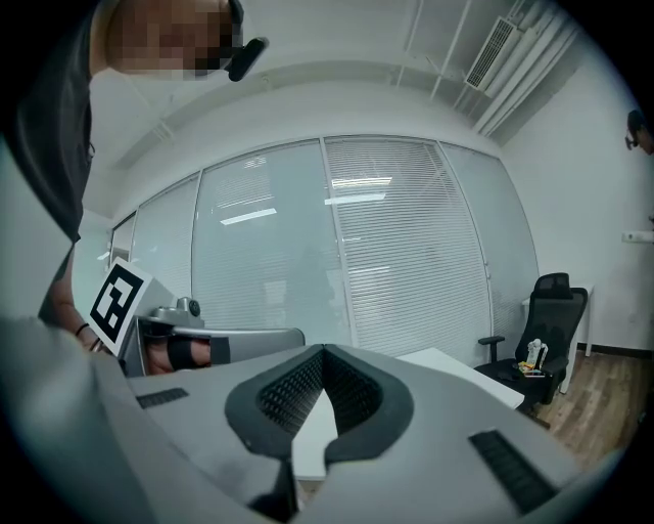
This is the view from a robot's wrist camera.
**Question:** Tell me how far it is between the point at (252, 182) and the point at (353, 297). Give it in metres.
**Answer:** 1.036

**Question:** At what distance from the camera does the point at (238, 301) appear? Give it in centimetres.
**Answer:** 84.9

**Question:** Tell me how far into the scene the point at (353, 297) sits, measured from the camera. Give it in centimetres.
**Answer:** 86.6

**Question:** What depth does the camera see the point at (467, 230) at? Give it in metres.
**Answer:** 0.907

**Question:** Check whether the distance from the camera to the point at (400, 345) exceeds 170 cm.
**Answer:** No

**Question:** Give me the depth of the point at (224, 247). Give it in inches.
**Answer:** 35.4

